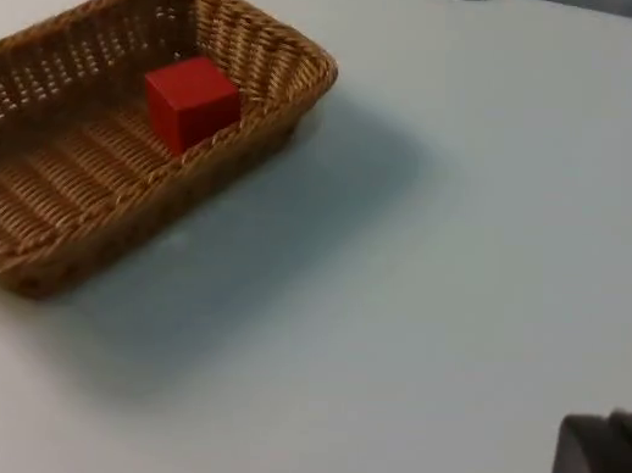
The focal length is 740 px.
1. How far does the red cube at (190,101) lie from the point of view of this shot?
From the lens, the red cube at (190,101) is about 0.514 meters away.
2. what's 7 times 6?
it's 42
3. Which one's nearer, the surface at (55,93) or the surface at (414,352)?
Of the surface at (55,93) and the surface at (414,352), the lower depth value goes to the surface at (414,352).
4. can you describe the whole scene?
a brown woven basket sits at the upper left on a pale, mostly empty surface, with a red cube inside it. the basket casts a soft shadow beside it. something dark pokes in at the bottom right corner, likely part of the gripper.
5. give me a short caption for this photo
a red cube sits in a brown woven basket on a pale table.
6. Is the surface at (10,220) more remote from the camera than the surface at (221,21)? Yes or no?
no
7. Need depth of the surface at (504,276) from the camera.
The range from the camera to the surface at (504,276) is 0.491 meters.
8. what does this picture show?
it shows a brown wicker basket with a red block inside, resting on a light-colored surface.
